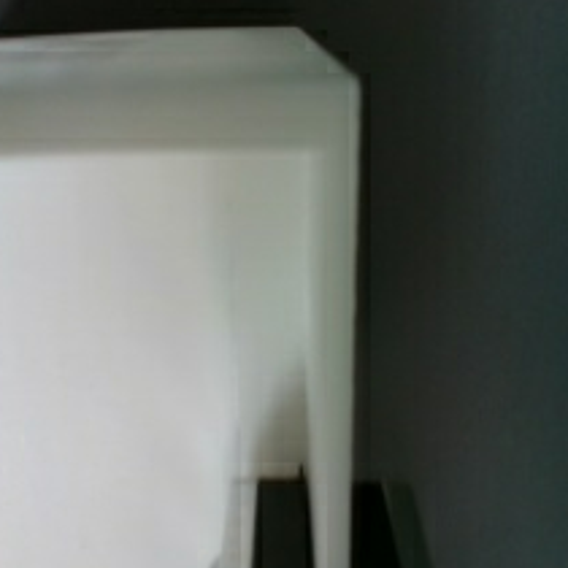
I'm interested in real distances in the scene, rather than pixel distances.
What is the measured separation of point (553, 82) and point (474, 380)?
7.6 cm

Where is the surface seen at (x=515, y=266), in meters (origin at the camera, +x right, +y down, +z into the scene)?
(0.099, -0.004, 0.182)

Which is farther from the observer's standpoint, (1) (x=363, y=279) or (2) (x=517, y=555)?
(2) (x=517, y=555)

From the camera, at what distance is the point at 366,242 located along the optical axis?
6.81 inches

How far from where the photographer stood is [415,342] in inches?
7.37

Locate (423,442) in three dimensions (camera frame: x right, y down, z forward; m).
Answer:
(0.065, 0.041, 0.198)

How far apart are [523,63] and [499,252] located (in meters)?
0.04

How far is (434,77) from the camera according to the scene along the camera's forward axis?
166 millimetres

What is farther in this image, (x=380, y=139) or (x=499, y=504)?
(x=499, y=504)

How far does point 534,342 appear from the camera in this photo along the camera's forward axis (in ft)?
0.62

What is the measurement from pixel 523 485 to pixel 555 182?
0.271 feet

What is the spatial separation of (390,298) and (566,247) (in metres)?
0.08

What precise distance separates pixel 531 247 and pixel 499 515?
0.250 ft

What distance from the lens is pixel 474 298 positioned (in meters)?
0.18

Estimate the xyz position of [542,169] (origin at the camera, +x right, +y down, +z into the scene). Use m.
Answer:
(0.106, -0.027, 0.175)

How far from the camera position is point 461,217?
0.582 feet

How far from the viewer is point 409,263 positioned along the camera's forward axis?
0.591 feet

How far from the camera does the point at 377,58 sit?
0.538ft

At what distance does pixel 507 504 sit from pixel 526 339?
1.92 inches

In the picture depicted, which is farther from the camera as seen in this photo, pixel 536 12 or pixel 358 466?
pixel 358 466

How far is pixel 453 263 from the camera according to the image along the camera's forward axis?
0.18 metres
